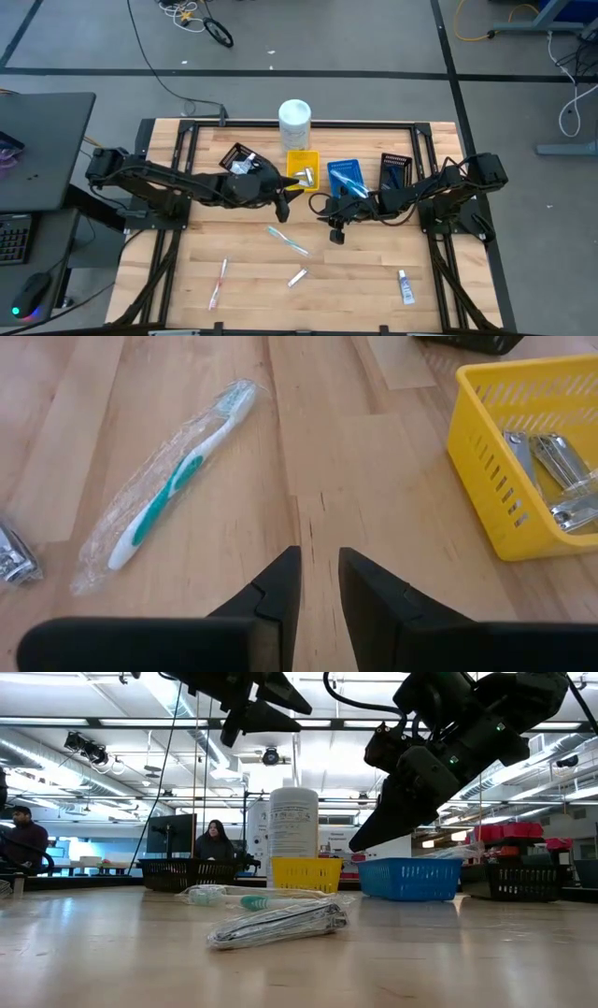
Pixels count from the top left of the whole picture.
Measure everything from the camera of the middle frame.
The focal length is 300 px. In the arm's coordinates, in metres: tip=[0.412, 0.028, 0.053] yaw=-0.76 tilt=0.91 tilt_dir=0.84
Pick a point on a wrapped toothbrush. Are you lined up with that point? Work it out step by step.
Wrapped toothbrush: pixel (169, 485)
Going straight down, the gripper lands at: (320, 602)
Error right in the picture ≈ -0.094 m
Error up in the picture ≈ 0.070 m
Picture right, in the arm's axes = (cos(yaw), sin(yaw)) = (cos(-0.76), sin(-0.76)) = (0.725, -0.689)
Picture up, in the arm's axes = (-sin(yaw), cos(yaw)) = (0.689, 0.725)
Move = error right * picture right + error up * picture up = -0.094 * (0.725, -0.689) + 0.070 * (0.689, 0.725) = (-0.020, 0.116) m
Goal = tip + move = (0.412, 0.028) + (-0.020, 0.116) = (0.392, 0.144) m
Length of the move = sqrt((-0.020)^2 + 0.116^2) = 0.118 m
Lined up (within 0.02 m)? 0.118 >= 0.02, so no
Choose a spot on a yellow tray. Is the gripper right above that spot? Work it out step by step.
Yellow tray: pixel (486, 457)
Going straight down, the gripper lands at: (320, 602)
Error right in the picture ≈ 0.091 m
Error up in the picture ≈ 0.066 m
Picture right, in the arm's axes = (cos(yaw), sin(yaw)) = (cos(-0.76), sin(-0.76)) = (0.725, -0.689)
Picture up, in the arm's axes = (-sin(yaw), cos(yaw)) = (0.689, 0.725)
Move = error right * picture right + error up * picture up = 0.091 * (0.725, -0.689) + 0.066 * (0.689, 0.725) = (0.111, -0.015) m
Goal = tip + move = (0.412, 0.028) + (0.111, -0.015) = (0.523, 0.013) m
Length of the move = sqrt(0.111^2 + (-0.015)^2) = 0.112 m
Lined up (within 0.02 m)? 0.112 >= 0.02, so no
